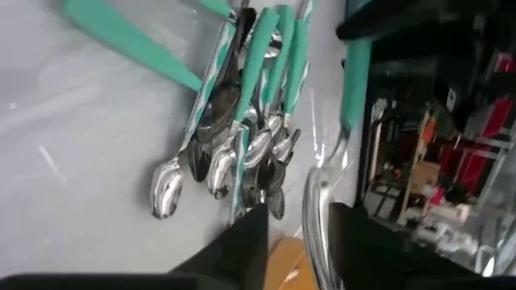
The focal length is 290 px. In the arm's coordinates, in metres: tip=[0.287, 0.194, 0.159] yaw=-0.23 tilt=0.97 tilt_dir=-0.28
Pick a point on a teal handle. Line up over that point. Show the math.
Teal handle: at (92, 13)
Where the gripper would land: (87, 136)
Gap right in the image ~ 0.013 m
Gap up in the image ~ 0.074 m
Image right, in the arm's axes = (cos(yaw), sin(yaw)) = (cos(-0.23), sin(-0.23)) = (0.974, -0.228)
Image up, in the arm's axes = (-sin(yaw), cos(yaw)) = (0.228, 0.974)
Move = gap right * image right + gap up * image up = 0.013 * (0.974, -0.228) + 0.074 * (0.228, 0.974) = (0.030, 0.069) m
Target = tip + move = (0.287, 0.194) + (0.030, 0.069) = (0.317, 0.263) m
Distance to move = sqrt(0.030**2 + 0.069**2) = 0.075 m
Lined up before the move (within 0.02 m)? 0.075 >= 0.02, so no
